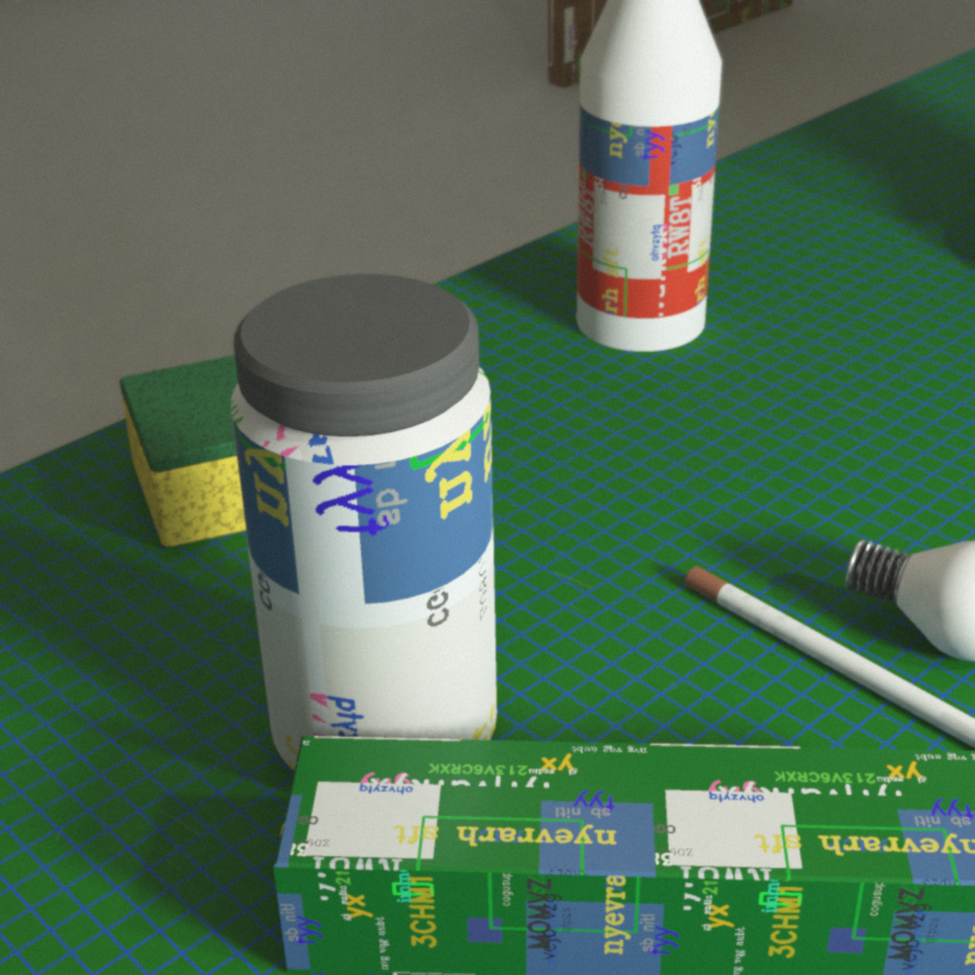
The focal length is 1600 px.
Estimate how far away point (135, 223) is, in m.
2.579
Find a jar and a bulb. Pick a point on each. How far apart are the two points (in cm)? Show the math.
Jar: pixel (368, 510), depth ≈ 38.7 cm
Bulb: pixel (923, 590), depth ≈ 48.2 cm
Gap in the image plane ≈ 16.3 cm
Depth gap = 48.2 - 38.7 = 9.5 cm
Total distance = √(gap in the image plane² + depth gap²) = √(16.3² + 9.5²) = 18.9 cm
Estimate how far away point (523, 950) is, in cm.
38.9
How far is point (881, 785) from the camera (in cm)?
39.5
